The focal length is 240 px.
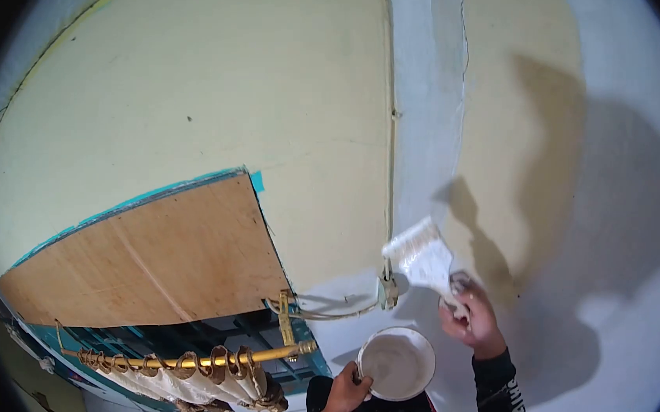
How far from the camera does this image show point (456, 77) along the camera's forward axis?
0.36 metres

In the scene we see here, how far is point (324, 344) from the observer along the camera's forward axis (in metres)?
0.80

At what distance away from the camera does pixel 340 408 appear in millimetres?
335

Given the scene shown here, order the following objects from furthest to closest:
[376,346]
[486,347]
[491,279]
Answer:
[376,346]
[491,279]
[486,347]

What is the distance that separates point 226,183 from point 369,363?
59.2 cm

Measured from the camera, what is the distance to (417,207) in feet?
1.71

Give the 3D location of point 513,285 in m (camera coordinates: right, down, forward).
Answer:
(0.360, 0.155, 0.352)

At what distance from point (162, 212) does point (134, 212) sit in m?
0.07

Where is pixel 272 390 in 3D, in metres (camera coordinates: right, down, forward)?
(-0.235, 0.714, 0.714)

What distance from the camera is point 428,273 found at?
0.31 meters

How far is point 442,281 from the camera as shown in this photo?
0.30m

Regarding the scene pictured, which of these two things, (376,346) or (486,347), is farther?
(376,346)

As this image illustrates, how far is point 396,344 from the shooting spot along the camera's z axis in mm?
591

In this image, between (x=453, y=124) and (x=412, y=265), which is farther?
(x=453, y=124)

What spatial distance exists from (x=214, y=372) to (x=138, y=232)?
0.36m

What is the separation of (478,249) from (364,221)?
10.43 inches

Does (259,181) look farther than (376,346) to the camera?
No

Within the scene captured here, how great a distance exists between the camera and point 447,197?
1.706 ft

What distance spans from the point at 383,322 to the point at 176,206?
0.74 metres

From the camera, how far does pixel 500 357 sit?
0.835 feet

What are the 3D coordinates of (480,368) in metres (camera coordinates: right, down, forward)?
(0.248, 0.270, 0.273)

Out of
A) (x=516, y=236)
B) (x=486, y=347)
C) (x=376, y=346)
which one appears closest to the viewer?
(x=486, y=347)

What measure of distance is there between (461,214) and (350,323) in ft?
1.61
